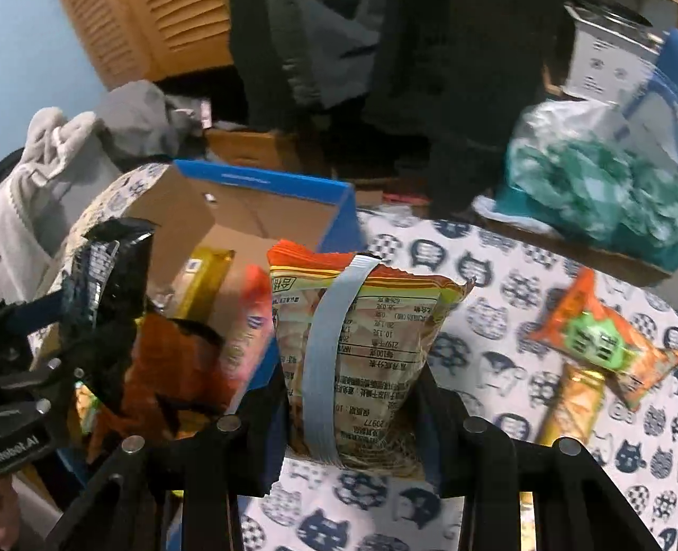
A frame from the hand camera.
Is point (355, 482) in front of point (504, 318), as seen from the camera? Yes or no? yes
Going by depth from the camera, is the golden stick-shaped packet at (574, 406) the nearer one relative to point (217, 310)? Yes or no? yes
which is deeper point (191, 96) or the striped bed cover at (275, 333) not found
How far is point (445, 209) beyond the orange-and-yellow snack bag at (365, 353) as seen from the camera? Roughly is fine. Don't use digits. thirty-three centimetres
